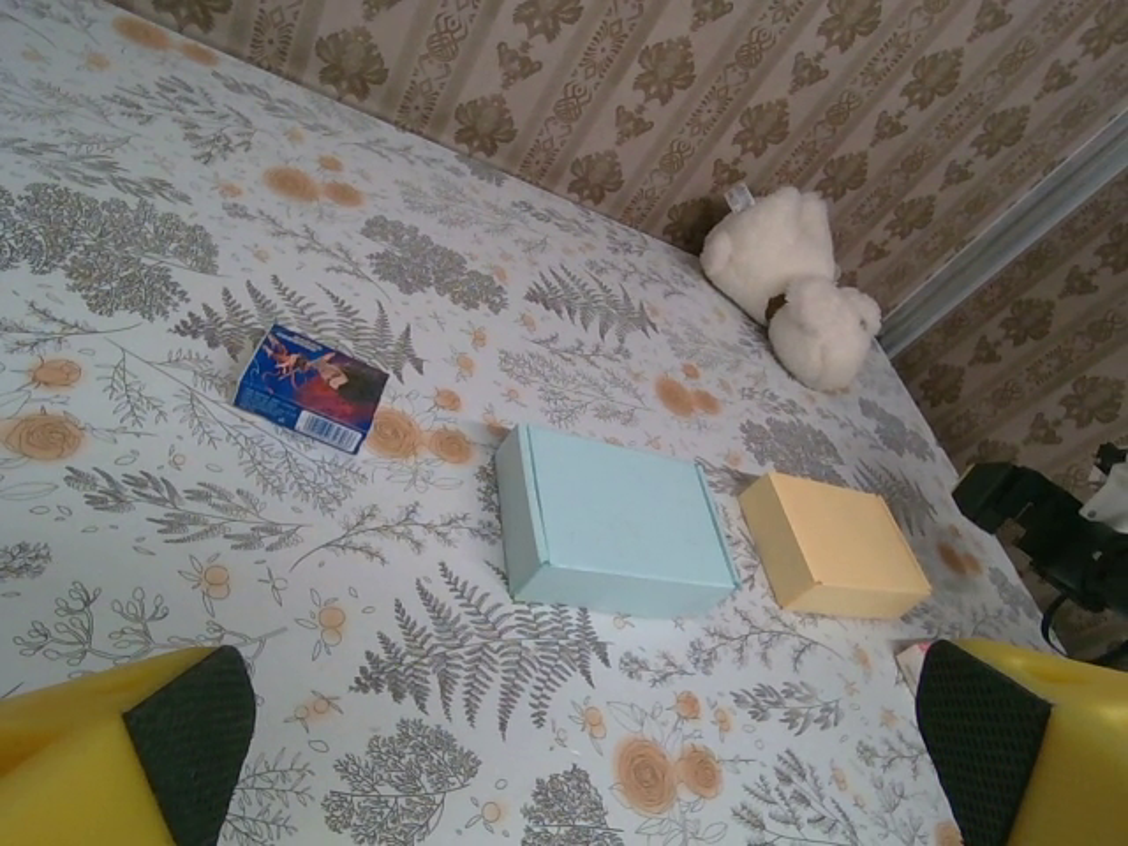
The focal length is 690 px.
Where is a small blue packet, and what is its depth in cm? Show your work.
Position in the image: (312, 386)
Opposite edges: (250, 363), (374, 414)
Apparent size = sqrt((374 - 250)^2 + (414 - 363)^2) = 134 px
Real size ≈ 7.2 cm
Depth = focal length * real size / apparent size = 690 * 7.2 / 134 = 37.1 cm
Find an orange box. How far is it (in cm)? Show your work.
Position in the image: (832, 545)
Opposite edges: (795, 476), (865, 618)
Apparent size = sqrt((865 - 795)^2 + (618 - 476)^2) = 158 px
Real size ≈ 13.0 cm
Depth = focal length * real size / apparent size = 690 * 13.0 / 158 = 56.8 cm
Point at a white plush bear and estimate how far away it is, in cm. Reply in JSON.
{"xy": [794, 284], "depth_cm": 74.4}
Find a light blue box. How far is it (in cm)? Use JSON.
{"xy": [617, 522], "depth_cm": 43.2}
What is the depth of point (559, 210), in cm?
73.8
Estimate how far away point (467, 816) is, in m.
0.320
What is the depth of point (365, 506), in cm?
39.3
